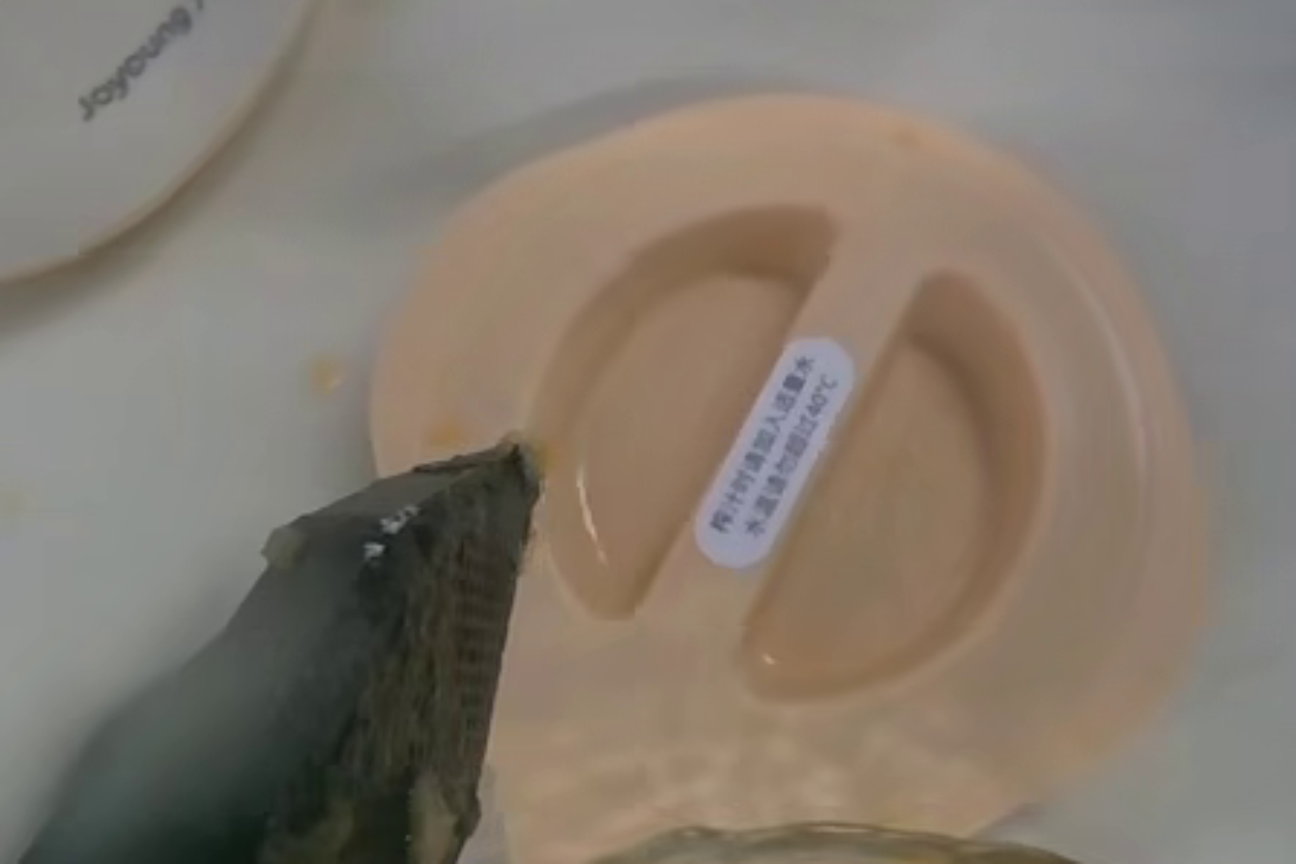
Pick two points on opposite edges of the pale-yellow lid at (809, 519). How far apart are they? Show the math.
Real size ≈ 12.8 cm
Edges: (674, 115), (913, 827)
Size in the image = √((913 - 674)² + (827 - 115)²) = 751 px
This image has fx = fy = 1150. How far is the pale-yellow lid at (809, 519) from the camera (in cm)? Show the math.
Distance from the camera = focal length · real size / size in the image = 1150 · 12.8 / 751 = 19.6 cm
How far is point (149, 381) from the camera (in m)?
0.200
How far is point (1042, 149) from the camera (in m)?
0.218
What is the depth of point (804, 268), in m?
0.197
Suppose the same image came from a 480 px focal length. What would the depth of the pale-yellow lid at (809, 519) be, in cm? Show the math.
Distance from the camera = focal length · real size / size in the image = 480 · 12.8 / 751 = 8.2 cm
